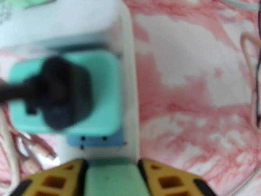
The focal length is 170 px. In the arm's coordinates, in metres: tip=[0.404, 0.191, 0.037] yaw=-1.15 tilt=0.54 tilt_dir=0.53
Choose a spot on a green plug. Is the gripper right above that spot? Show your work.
Green plug: at (118, 195)
Spot straight below the gripper: (117, 169)
Offset right in the image ~ 0.002 m
Offset up in the image ~ 0.007 m (measured in the arm's xy plane; from this camera angle, the point appears below the landing spot)
Image right, in the arm's axes = (cos(yaw), sin(yaw)) = (cos(-1.15), sin(-1.15)) = (0.408, -0.913)
Image up, in the arm's axes = (-sin(yaw), cos(yaw)) = (0.913, 0.408)
Move = offset right * image right + offset up * image up = 0.002 * (0.408, -0.913) + 0.007 * (0.913, 0.408) = (0.007, 0.001) m
New position = tip + move = (0.404, 0.191) + (0.007, 0.001) = (0.411, 0.192) m
Distance to move = sqrt(0.007**2 + 0.001**2) = 0.007 m
Lined up (within 0.02 m)? 0.007 < 0.02, so yes
